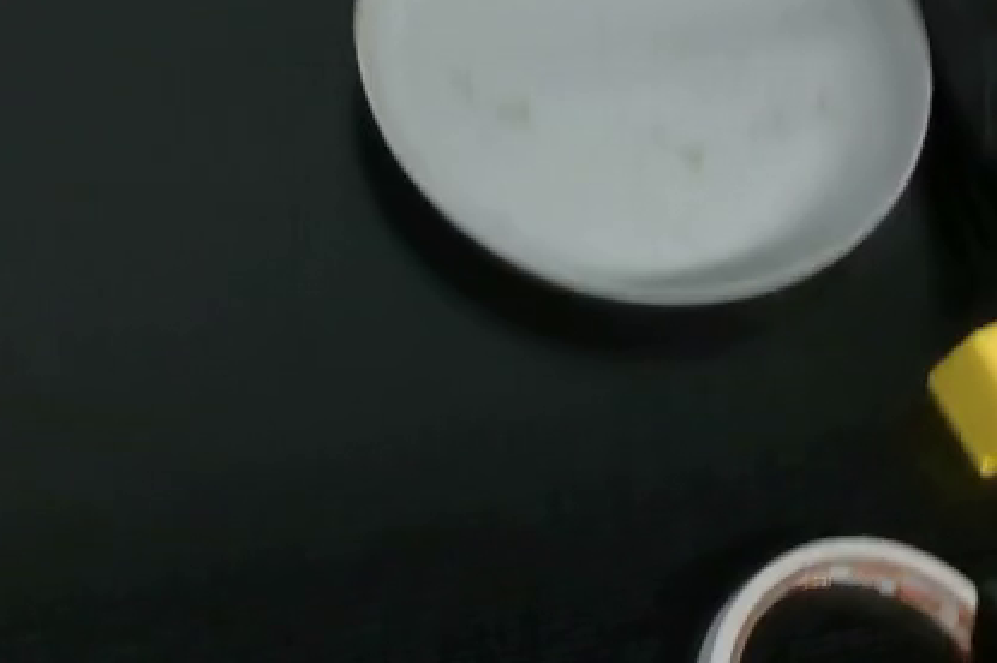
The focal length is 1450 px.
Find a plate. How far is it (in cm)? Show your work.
Position in the image: (642, 46)
Edge pixels: (356, 57), (928, 57)
Span in the image = 928 − 356 = 572 px
Actual span ≈ 19.6 cm
Depth = focal length × actual span ÷ span in the image = 1450 × 19.6 ÷ 572 = 49.7 cm
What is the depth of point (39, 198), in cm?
44.9
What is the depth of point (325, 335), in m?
0.439
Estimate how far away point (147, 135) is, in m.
0.464
